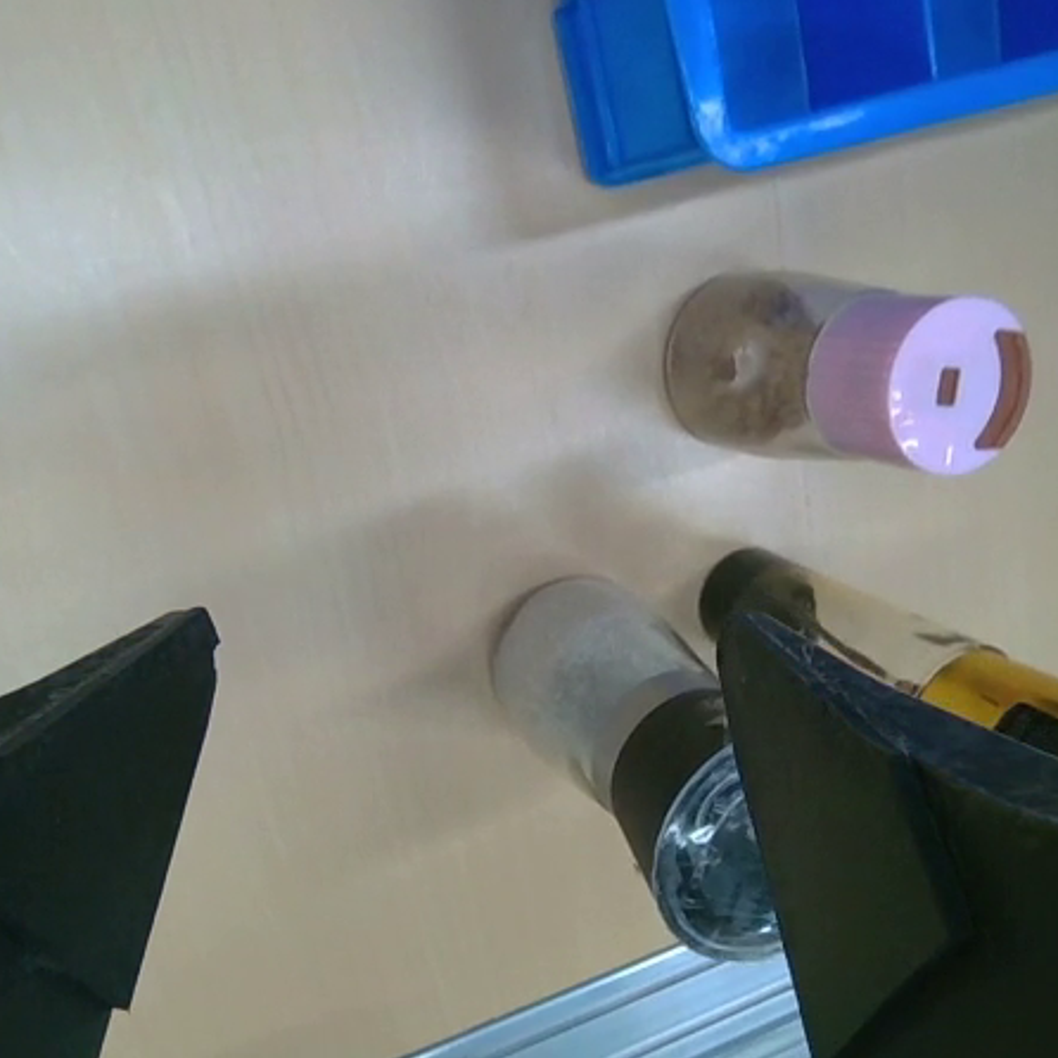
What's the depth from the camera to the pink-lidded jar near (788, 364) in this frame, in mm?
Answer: Around 266 millimetres.
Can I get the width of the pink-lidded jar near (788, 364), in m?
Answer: Around 0.049 metres.
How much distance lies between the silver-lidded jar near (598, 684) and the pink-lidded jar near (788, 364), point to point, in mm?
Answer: Around 107 millimetres.
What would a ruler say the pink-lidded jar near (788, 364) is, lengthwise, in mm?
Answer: Around 113 millimetres.
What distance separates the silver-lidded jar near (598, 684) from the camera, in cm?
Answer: Around 26.9 centimetres.
